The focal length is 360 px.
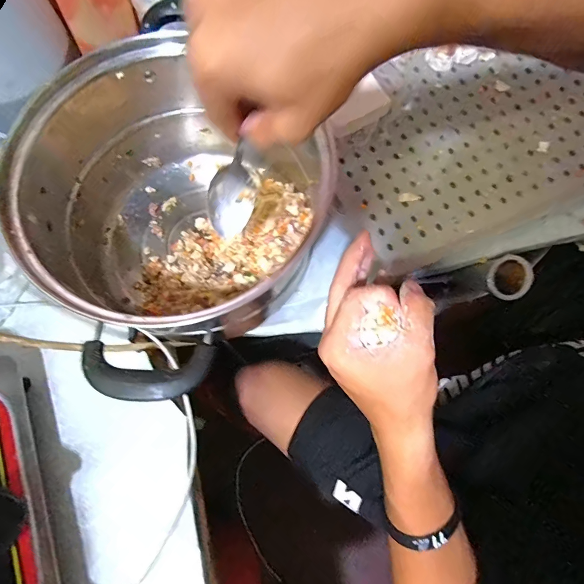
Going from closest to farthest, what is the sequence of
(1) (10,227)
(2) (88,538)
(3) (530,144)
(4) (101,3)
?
(1) (10,227) → (2) (88,538) → (4) (101,3) → (3) (530,144)

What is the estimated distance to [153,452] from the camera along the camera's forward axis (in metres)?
0.40

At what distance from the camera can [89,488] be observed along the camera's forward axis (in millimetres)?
352

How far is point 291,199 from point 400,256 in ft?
0.45

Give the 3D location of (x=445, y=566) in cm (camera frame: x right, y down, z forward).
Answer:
(12.4, 22.3, 29.0)

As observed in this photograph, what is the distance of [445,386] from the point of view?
1.773ft

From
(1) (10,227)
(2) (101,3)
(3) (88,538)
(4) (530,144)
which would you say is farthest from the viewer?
(4) (530,144)

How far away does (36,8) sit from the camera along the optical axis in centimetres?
39.8

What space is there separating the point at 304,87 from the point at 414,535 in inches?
11.92

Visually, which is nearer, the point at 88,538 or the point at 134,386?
the point at 134,386

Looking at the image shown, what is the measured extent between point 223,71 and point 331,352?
0.17 metres

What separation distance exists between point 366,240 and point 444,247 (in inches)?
6.50

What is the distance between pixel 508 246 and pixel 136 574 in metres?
0.52

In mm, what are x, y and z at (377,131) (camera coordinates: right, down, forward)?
(104, -197, 459)

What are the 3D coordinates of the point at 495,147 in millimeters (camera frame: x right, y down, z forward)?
(243, -172, 450)

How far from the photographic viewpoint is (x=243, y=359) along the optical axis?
66.6 centimetres

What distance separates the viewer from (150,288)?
0.40 meters

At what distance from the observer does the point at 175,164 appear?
0.45 metres

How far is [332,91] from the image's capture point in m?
0.18

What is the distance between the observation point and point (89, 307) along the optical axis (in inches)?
10.06

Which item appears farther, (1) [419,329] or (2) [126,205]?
(2) [126,205]

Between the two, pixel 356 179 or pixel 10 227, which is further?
pixel 356 179

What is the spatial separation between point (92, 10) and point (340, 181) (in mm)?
307
